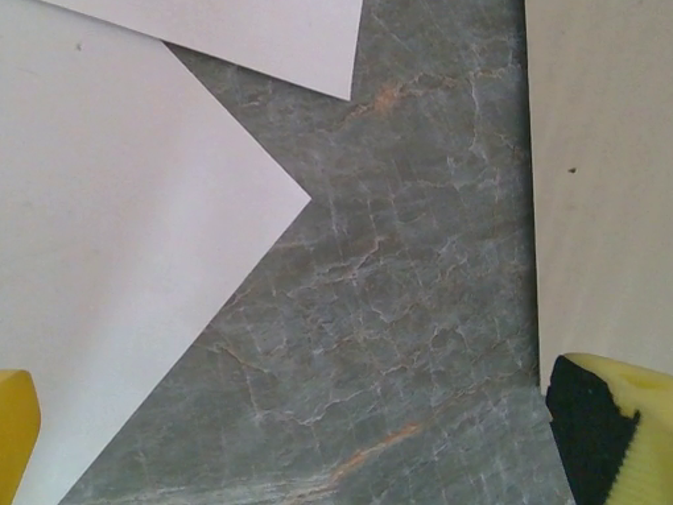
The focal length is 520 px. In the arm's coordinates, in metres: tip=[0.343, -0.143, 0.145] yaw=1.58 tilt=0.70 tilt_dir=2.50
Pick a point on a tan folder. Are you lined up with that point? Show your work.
Tan folder: at (620, 110)
Spot straight below the gripper: (148, 302)
Error right in the image ~ 0.303 m
Error up in the image ~ 0.105 m
Image right, in the arm's axes = (cos(yaw), sin(yaw)) = (cos(1.58), sin(1.58)) = (-0.009, 1.000)
Image up, in the arm's axes = (-sin(yaw), cos(yaw)) = (-1.000, -0.009)
Move = error right * image right + error up * image up = 0.303 * (-0.009, 1.000) + 0.105 * (-1.000, -0.009) = (-0.108, 0.302) m
Target = tip + move = (0.343, -0.143) + (-0.108, 0.302) = (0.235, 0.159) m
Length of the move = sqrt((-0.108)**2 + 0.302**2) = 0.321 m
Lined up (within 0.02 m)? 0.321 >= 0.02, so no
